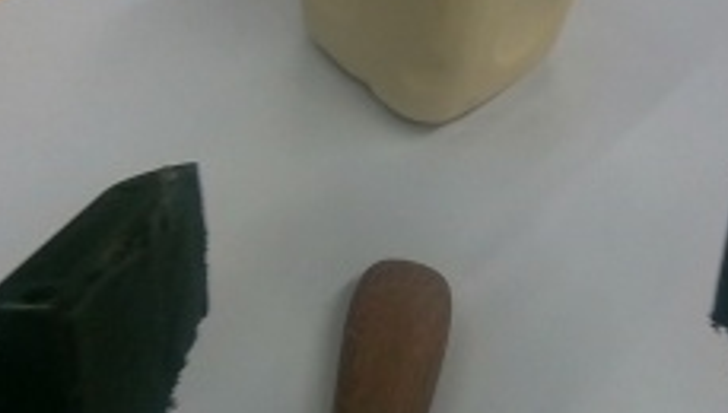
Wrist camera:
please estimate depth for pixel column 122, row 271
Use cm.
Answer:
7.5 cm
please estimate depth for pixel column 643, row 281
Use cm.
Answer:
22.4 cm
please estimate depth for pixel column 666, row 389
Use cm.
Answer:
20.5 cm
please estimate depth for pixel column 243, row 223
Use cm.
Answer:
23.2 cm
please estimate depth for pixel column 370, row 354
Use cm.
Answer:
19.1 cm
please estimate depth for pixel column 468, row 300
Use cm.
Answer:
21.9 cm
